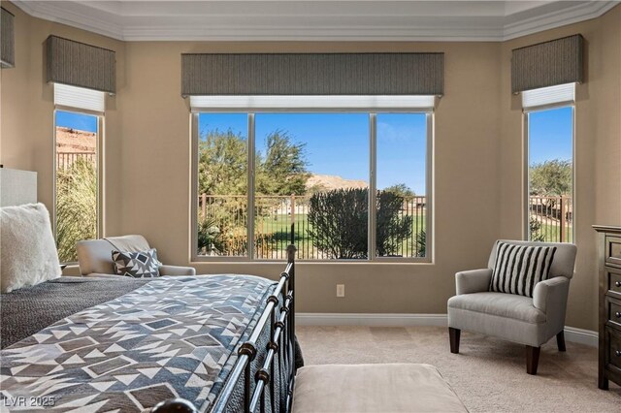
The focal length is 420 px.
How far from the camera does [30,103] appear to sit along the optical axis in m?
3.67

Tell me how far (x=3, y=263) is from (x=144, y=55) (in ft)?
9.05

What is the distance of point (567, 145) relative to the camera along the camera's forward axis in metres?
3.87

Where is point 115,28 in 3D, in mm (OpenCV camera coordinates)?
(-1868, -1709, 4035)

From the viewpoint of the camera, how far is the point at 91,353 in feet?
3.77

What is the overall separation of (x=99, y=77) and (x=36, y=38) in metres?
0.56

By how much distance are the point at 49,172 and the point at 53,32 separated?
125cm

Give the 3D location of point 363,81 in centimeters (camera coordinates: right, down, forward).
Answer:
(52, -122, 412)

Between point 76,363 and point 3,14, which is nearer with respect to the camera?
point 76,363

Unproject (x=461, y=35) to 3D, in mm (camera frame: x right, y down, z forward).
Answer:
(1472, -1671, 4102)

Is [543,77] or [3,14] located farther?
[543,77]

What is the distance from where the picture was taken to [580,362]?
3.23 metres

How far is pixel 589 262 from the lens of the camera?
3.67 m

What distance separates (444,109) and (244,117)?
2020 mm

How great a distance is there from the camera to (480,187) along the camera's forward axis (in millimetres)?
4141

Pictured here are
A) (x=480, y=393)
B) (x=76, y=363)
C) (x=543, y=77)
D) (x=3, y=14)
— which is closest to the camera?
(x=76, y=363)

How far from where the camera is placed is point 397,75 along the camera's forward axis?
4109mm

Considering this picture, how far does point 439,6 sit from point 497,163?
158 cm

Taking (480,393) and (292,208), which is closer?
(480,393)

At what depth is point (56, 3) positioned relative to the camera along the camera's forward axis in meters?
3.68

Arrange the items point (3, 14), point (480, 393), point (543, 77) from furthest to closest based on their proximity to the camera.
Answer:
point (543, 77), point (3, 14), point (480, 393)

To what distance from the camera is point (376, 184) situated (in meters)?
4.33

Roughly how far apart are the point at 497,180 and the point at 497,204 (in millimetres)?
229
